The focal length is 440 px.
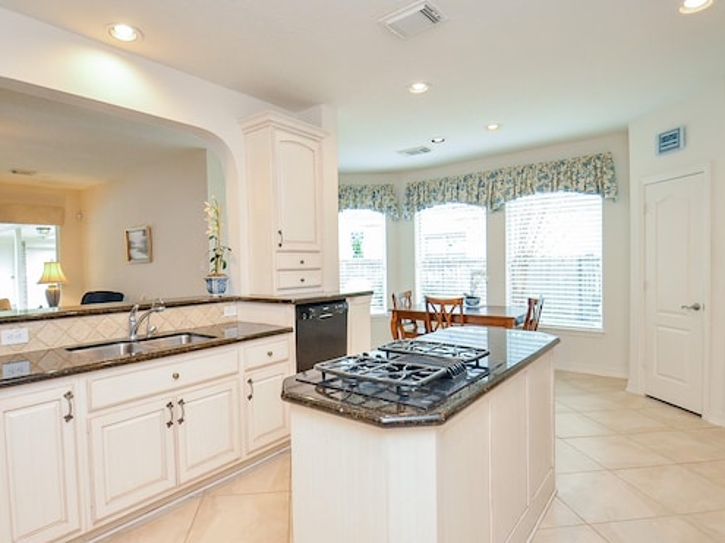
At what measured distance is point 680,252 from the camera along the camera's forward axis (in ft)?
13.1

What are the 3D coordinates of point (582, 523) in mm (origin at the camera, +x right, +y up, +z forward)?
(1088, -1258, 2226)

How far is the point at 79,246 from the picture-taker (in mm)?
6820

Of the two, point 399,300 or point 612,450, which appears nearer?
point 612,450

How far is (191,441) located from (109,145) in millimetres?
3704

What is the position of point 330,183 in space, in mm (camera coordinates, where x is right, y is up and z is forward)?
(-286, 749, 3779)

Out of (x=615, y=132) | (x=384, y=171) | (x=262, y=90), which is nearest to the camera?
(x=262, y=90)

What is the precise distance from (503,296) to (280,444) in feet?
12.2

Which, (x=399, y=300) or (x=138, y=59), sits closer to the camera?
(x=138, y=59)

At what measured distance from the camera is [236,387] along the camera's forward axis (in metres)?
2.61

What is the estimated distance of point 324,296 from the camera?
333cm

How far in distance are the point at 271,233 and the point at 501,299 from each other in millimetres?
3523

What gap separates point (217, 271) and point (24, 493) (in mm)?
1911

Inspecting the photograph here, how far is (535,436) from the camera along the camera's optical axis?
6.99ft

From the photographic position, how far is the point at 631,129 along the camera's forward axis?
4.51m

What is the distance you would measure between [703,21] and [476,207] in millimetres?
3307

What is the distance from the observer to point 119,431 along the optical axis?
2037 millimetres

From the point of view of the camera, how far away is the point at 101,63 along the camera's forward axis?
8.39 ft

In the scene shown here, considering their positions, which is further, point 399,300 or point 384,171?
point 384,171

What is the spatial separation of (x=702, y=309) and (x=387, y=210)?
385 centimetres

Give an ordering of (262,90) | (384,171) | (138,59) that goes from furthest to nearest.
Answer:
(384,171) > (262,90) > (138,59)

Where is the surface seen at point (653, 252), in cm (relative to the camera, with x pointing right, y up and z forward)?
(266, 17, 423)

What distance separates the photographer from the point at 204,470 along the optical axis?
2406 millimetres
